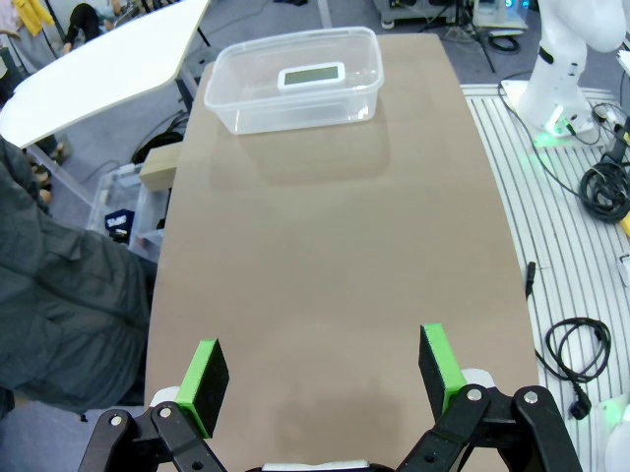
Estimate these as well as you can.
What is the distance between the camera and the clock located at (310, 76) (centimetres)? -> Around 67.8 cm
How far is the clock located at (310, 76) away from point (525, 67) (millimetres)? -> Around 2024 mm
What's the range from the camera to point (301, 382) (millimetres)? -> Around 474 mm
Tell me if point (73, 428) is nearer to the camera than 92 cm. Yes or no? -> No
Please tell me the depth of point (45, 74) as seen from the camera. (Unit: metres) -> Around 1.164 m
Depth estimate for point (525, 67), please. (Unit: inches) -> Around 74.8 in
